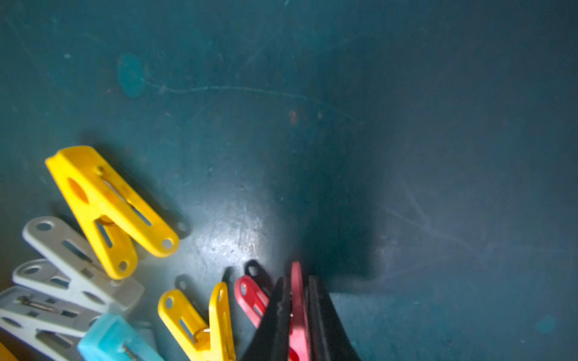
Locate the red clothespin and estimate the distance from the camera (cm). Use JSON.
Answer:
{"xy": [251, 297], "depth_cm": 9.7}

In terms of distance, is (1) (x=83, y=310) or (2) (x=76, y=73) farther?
(1) (x=83, y=310)

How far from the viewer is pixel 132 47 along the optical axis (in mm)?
78

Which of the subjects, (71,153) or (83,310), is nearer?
(71,153)

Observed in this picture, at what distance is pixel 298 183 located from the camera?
8.7 cm

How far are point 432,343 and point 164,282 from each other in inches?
5.46

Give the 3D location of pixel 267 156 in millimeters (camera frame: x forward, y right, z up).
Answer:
(85, -10, 8)

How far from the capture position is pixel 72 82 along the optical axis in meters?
0.083

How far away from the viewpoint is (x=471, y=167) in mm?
81

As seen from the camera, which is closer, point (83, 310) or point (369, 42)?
point (369, 42)

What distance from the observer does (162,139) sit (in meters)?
0.086

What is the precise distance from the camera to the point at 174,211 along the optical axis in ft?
0.306

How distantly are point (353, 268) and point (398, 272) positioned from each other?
20 mm

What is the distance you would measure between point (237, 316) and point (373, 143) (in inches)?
4.07

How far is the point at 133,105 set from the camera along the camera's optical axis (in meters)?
0.083

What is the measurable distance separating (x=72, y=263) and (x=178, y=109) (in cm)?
8.4

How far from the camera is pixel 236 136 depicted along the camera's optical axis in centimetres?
8.4

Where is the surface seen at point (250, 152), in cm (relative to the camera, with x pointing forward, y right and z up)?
(8.5, -1.7, 1.0)
